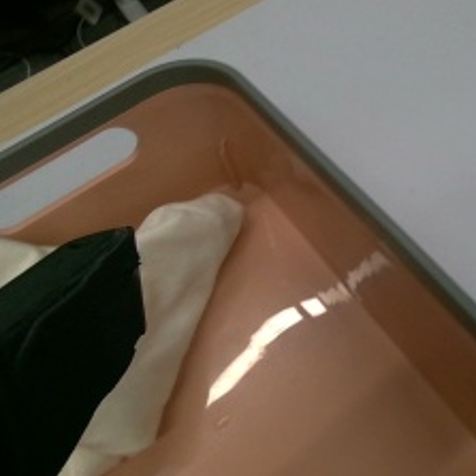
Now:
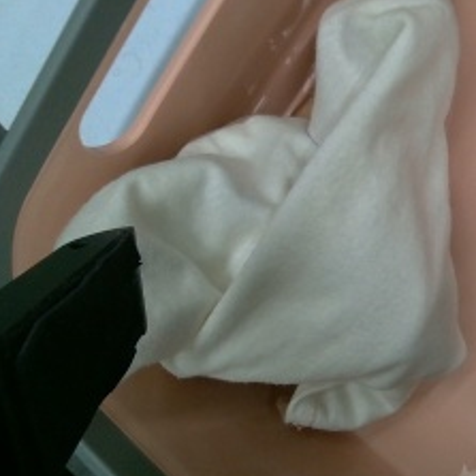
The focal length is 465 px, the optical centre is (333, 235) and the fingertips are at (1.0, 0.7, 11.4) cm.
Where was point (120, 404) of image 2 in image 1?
out of view
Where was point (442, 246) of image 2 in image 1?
[158, 356]
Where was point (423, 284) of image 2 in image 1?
[131, 376]
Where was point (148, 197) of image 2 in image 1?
out of view
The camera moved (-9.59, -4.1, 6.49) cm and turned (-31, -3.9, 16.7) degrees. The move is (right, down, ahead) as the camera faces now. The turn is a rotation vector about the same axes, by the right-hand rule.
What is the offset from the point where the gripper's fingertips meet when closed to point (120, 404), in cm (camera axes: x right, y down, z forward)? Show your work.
In image 1: out of view, so can't triangulate
Depth ≈ 13.5 cm
Right of the camera = (x - centre x) * depth / focal length = (120 - 333) * 13.5 / 465 = -6.2 cm
Down from the camera = (y - centre y) * depth / focal length = (404 - 235) * 13.5 / 465 = 4.9 cm
Offset = (right, down, depth) - fingertips = (-6.2, 4.9, 13.5) - (1.0, 0.7, 11.4) = (-7.2, 4.2, 2.1) cm
Between the fingers? no
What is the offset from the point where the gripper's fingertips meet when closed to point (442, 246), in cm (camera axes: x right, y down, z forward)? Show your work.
In image 1: (158, 356)
Lens distortion: small
Without the rotation = (158, 356) rotated by (31, 3.9, -16.7) degrees = (200, 142)
Shift in x = 200 - 442 = -242 px
Pixels from centre = 200 - 333 = -133 px
Depth = (focal length * move right - pixels from centre * move ahead) / shift = (465 * (-9.59) - (-133) * 6.49) / (-242) = (-4459.35 - (-863.17)) / (-242) = -3596.18 / (-242) = 14.9 cm
Right of the camera = (x - centre x) * depth / focal length = (442 - 333) * 14.9 / 465 = 3.5 cm
Down from the camera = (y - centre y) * depth / focal length = (246 - 235) * 14.9 / 465 = 0.4 cm
Offset = (right, down, depth) - fingertips = (3.5, 0.4, 14.9) - (1.0, 0.7, 11.4) = (2.5, -0.3, 3.5) cm
Between the fingers? no
